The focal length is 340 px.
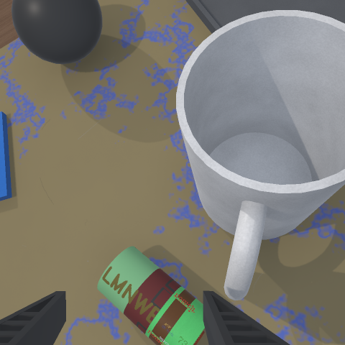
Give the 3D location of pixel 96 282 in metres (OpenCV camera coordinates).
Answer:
(-0.050, 0.072, 0.219)

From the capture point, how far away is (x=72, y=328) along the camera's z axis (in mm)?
212

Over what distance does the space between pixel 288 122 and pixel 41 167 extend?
0.18m

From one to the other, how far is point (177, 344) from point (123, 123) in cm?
15.6

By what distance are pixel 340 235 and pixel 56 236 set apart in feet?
0.60

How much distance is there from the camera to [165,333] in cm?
17.4

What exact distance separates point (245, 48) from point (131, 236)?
13.7cm

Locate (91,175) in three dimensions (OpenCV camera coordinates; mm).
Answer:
(-60, 2, 245)

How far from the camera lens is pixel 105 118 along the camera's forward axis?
25.9cm

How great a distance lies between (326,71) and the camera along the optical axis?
0.15 m

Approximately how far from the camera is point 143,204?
0.761 feet

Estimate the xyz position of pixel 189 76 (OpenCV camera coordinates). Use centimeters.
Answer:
(0.7, -3.8, 13.3)

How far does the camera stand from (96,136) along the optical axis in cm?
25.5

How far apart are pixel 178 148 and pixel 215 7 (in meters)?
0.12

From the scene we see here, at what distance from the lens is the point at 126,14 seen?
0.29 meters

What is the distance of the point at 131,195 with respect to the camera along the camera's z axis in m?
0.23

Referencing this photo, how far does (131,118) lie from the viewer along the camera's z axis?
0.26 metres

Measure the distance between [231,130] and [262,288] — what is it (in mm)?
100
